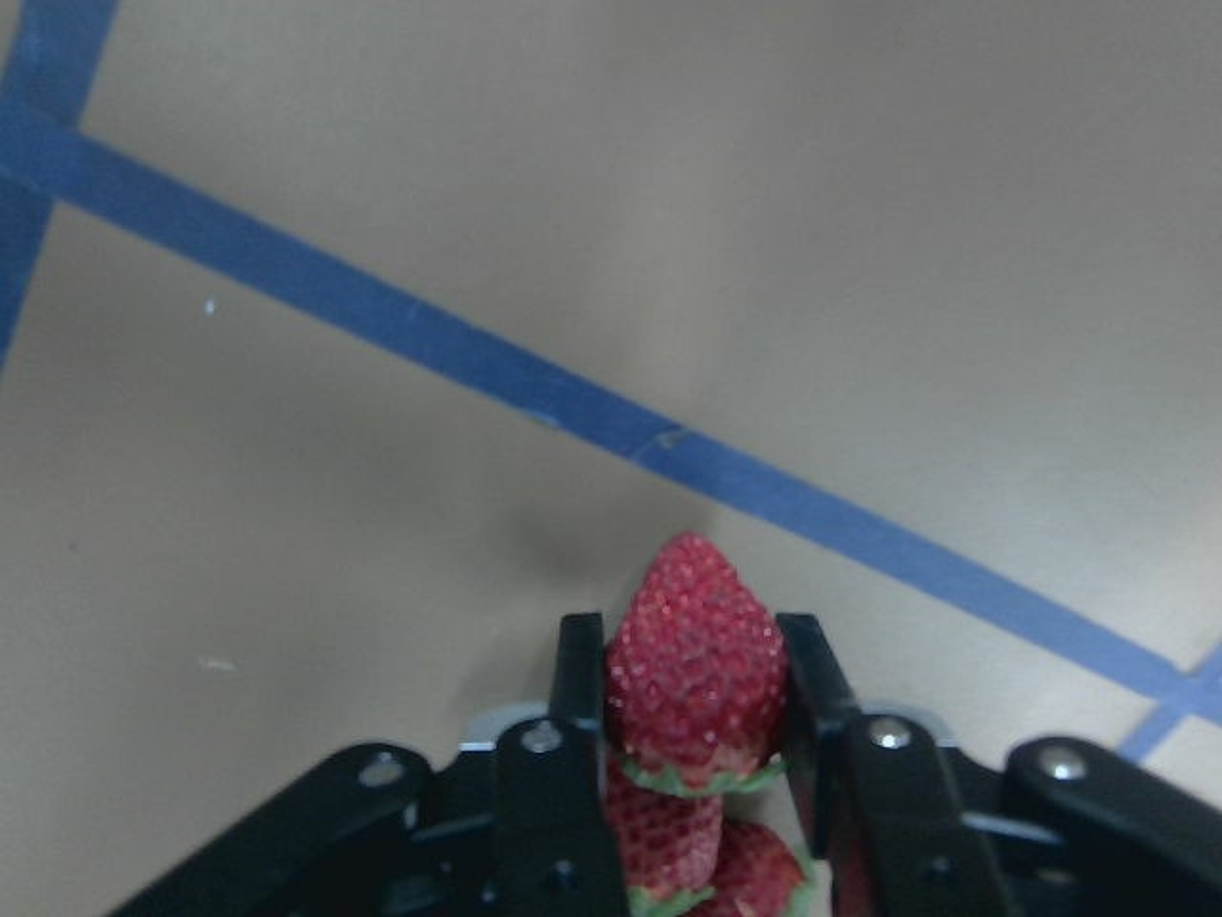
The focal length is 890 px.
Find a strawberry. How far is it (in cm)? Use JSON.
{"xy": [697, 648], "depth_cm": 13.4}
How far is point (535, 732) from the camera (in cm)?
11.4
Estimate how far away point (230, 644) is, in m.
0.158
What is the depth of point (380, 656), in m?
0.164
